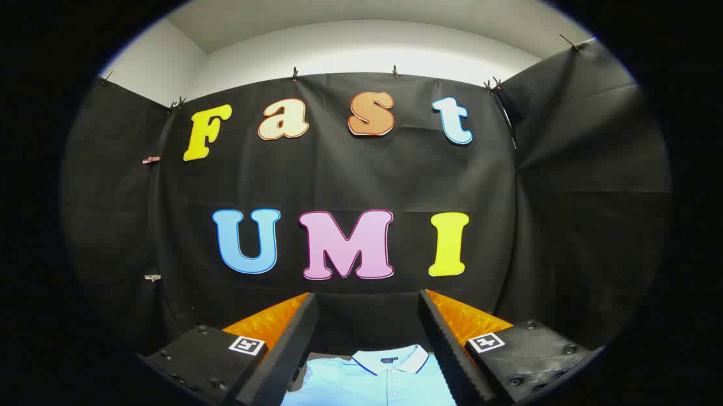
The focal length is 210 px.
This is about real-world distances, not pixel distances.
<question>The spot at pixel (x=219, y=318) and the spot at pixel (x=452, y=175): distance? Roughly is fine.</question>
<answer>133 cm.</answer>
<question>For the log: distance between the spot at pixel (x=459, y=218) and the spot at pixel (x=355, y=291)? Roughly is fine.</question>
<answer>53 cm.</answer>
<question>How much distance lies between the spot at pixel (x=262, y=147) and the spot at pixel (x=527, y=267), point to point? Roughly is fine.</question>
<answer>128 cm.</answer>
<question>Less than 100 cm between the lens and the spot at pixel (x=278, y=278)? Return a boolean.</question>
<answer>True</answer>
